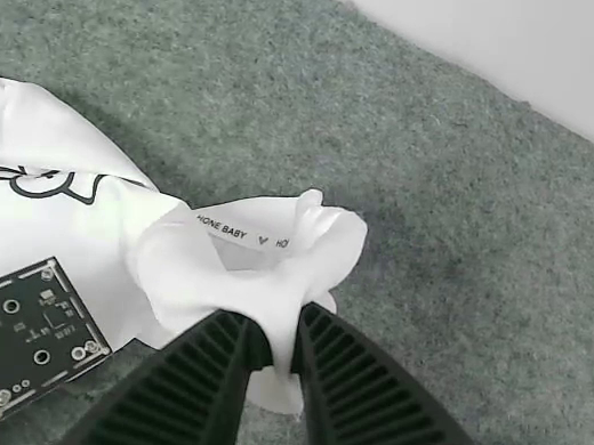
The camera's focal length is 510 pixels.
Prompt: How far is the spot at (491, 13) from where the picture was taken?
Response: About 31.0 cm.

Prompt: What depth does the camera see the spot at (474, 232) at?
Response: About 33.1 cm.

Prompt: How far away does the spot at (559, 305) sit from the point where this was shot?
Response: About 33.6 cm.

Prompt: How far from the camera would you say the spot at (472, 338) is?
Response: About 31.6 cm.

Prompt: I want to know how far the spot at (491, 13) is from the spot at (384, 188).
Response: About 12.5 cm.

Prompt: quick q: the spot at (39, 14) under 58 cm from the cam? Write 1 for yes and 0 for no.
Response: 1

